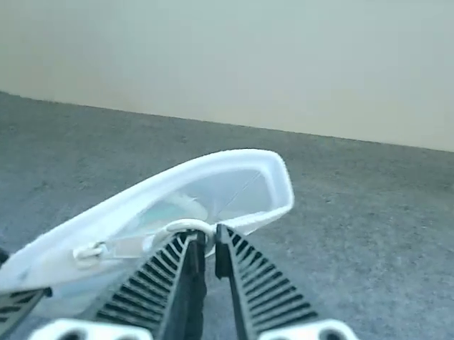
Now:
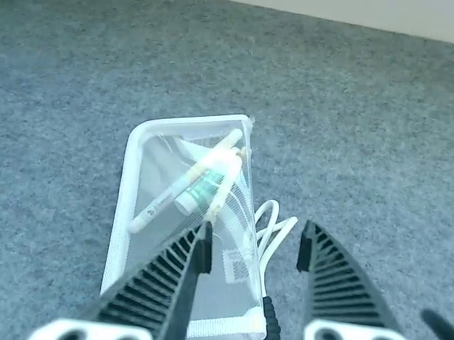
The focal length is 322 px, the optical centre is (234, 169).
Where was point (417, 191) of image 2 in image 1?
[429, 317]
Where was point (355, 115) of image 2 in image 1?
[342, 229]
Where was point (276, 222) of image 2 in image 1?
out of view
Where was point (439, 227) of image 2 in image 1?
out of view
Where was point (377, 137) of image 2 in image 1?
[369, 253]
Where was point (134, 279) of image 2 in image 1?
on the gripper
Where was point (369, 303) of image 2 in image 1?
on the gripper
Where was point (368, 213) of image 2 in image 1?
out of view
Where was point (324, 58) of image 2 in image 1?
[302, 171]
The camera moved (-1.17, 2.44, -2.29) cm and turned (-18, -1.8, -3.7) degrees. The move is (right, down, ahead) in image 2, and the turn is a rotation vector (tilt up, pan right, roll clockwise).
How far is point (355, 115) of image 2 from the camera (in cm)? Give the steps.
Same point in image 1: (342, 229)
Lens distortion: small
Without the rotation = (342, 229) rotated by (18, 1.8, 3.7) degrees = (351, 134)
Parallax in y = 134 − 115 = 19 px
Pixels from centre = 134 − 169 = -35 px
Depth = (focal length × move down − pixels from centre × move ahead) / parallax = (322 × 2.44 − (-35) × (-2.29)) / 19 = (785.68 − 80.15) / 19 = 705.53 / 19 = 37.1 cm
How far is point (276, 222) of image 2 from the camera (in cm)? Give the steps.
Same point in image 1: out of view, so can't triangulate
Estimated depth ≈ 30.4 cm
